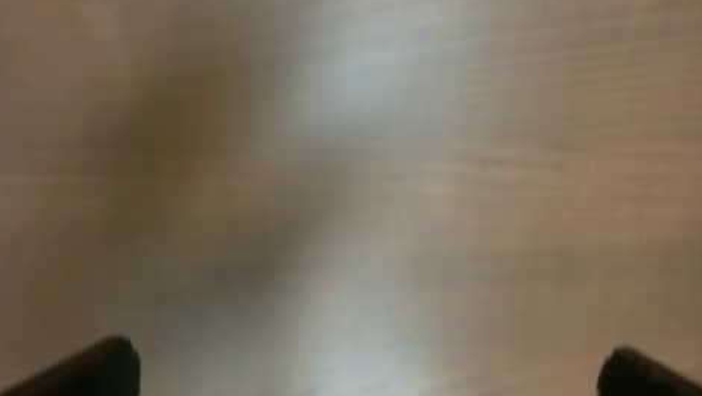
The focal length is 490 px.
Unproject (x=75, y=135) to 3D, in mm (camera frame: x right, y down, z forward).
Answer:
(-157, -36, 283)

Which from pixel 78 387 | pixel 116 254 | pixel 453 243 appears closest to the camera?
pixel 78 387

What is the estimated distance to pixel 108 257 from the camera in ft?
0.974

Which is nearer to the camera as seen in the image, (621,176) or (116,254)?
(116,254)

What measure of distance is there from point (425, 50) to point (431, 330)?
0.185 m

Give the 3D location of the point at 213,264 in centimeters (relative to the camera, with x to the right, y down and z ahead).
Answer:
(-8.4, 4.1, 30.5)

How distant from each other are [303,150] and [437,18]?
0.379 ft

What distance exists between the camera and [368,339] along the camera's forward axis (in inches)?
12.87

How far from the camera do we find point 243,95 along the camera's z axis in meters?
0.290

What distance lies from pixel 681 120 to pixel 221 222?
1.047ft

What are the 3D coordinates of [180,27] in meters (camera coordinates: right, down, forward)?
(-0.097, -0.097, 0.280)

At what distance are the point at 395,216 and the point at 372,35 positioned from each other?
114 millimetres

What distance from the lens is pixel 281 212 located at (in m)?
0.305

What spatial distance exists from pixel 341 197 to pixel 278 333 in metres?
0.098

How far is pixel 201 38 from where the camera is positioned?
282 millimetres

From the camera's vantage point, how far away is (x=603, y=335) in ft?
1.147

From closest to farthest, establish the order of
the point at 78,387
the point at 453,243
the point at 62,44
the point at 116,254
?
the point at 78,387
the point at 62,44
the point at 116,254
the point at 453,243

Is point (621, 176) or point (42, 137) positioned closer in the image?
point (42, 137)

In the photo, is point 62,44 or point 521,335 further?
point 521,335

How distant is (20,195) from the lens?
285mm

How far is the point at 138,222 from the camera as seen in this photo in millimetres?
296

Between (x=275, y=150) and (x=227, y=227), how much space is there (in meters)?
0.055

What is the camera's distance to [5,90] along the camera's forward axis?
0.275 metres
